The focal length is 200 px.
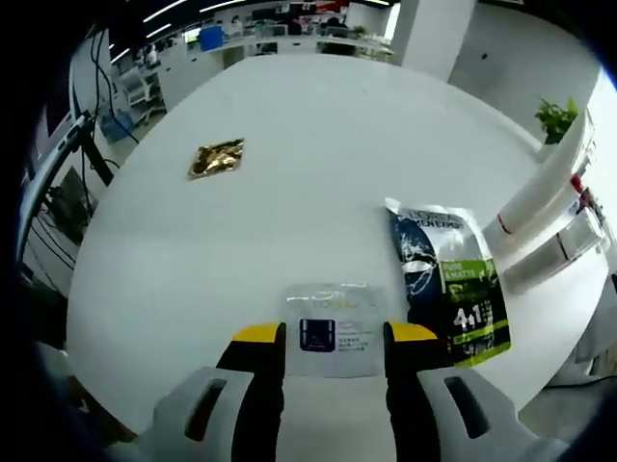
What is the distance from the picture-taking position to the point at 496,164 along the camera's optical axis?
0.287m

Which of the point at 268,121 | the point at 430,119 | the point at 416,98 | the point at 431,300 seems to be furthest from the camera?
the point at 416,98

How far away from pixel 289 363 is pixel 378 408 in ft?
0.226

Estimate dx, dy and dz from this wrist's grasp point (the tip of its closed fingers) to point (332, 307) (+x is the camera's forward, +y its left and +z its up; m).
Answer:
(0.009, -0.005, 0.002)

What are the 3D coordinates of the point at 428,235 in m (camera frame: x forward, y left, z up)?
(0.166, -0.089, 0.001)

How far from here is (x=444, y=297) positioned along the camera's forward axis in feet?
0.453

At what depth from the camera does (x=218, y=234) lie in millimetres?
152

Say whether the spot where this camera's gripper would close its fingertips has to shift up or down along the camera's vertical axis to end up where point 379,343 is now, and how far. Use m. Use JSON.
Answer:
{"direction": "down", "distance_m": 0.022}

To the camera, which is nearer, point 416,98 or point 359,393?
point 359,393

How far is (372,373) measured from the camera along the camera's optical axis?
4.37 inches

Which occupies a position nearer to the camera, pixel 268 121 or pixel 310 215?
pixel 310 215

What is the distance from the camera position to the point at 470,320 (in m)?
0.130

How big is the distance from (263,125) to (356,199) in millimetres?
176

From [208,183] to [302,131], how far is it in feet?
0.442

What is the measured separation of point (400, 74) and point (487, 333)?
2.732 ft

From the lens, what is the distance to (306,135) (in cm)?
23.4

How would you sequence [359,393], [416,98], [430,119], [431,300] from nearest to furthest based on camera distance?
[359,393] → [431,300] → [430,119] → [416,98]

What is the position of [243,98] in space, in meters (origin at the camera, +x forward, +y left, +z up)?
(0.298, 0.163, 0.265)

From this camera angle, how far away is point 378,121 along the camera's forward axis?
10.85 inches

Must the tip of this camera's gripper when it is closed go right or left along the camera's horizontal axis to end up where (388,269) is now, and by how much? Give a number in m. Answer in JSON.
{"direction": "right", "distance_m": 0.049}

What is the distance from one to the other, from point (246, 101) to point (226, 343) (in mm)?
374

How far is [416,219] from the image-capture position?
173 millimetres

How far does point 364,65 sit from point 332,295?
801 millimetres

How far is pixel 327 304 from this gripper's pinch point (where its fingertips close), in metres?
0.010

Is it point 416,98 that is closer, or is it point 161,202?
point 161,202

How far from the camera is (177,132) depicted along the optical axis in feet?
0.771

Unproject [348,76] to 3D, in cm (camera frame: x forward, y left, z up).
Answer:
(41.8, -5.3, 42.9)
